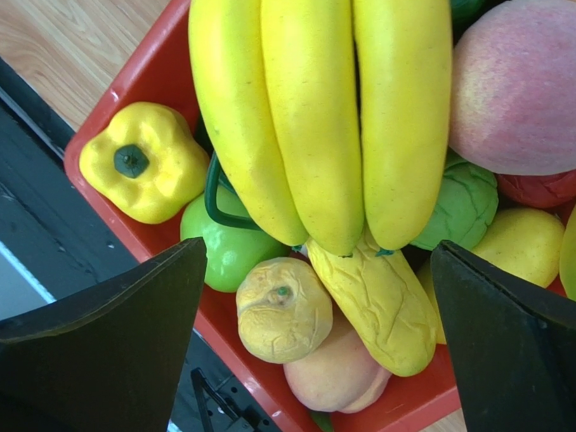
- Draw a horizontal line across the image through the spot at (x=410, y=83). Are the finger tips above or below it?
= below
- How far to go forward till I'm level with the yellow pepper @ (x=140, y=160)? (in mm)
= 99
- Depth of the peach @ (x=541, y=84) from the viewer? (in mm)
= 148
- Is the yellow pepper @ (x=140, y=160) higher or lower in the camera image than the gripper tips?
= higher
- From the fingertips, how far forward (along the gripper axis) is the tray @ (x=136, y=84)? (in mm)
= 141
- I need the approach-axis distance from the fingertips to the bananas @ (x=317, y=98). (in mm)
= 51
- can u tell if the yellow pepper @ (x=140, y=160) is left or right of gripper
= left
